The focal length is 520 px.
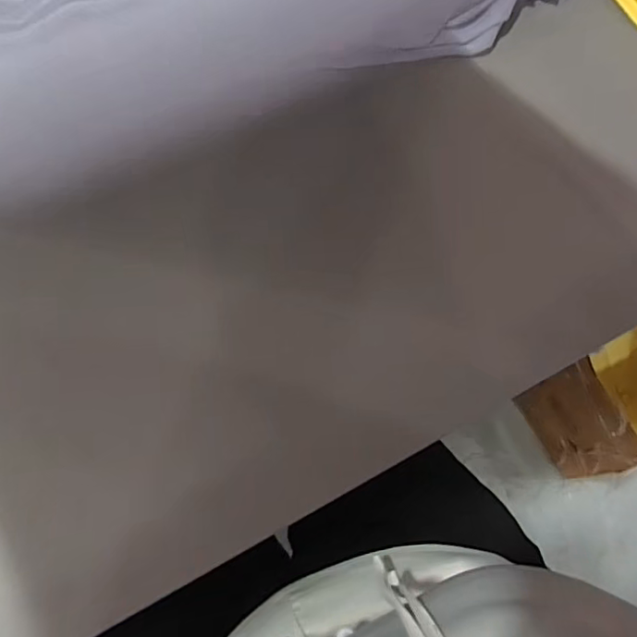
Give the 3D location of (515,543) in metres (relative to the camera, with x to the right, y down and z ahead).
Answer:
(0.199, 0.223, 0.527)

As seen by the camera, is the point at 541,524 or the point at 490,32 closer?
the point at 490,32

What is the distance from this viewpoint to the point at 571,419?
0.910 meters

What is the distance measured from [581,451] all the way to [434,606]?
80.2 centimetres

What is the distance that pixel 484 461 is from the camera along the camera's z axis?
1033 millimetres

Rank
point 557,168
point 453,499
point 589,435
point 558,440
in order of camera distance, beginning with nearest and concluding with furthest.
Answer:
1. point 557,168
2. point 453,499
3. point 589,435
4. point 558,440

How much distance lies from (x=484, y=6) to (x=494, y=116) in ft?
0.420

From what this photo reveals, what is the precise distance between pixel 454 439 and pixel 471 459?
0.049m

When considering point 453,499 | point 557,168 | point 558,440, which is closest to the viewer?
point 557,168

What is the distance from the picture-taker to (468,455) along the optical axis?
1.034 m

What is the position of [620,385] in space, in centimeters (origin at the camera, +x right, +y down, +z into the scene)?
(61.0, 13.1, 102.1)

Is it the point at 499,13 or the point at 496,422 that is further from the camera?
the point at 496,422

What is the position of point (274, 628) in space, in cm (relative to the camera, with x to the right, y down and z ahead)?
(-2.9, 21.2, 38.0)

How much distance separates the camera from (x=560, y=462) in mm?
1022

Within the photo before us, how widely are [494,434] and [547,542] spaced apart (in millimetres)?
226

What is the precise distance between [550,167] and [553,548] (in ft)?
2.718

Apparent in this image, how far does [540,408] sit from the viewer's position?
3.228 feet

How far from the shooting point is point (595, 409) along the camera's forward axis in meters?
0.825

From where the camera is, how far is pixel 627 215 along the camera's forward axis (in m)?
0.463

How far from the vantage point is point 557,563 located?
1.019 m

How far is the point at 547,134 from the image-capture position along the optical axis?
1.659 ft

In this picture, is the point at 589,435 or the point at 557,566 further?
the point at 557,566

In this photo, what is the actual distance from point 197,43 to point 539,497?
102.8 centimetres
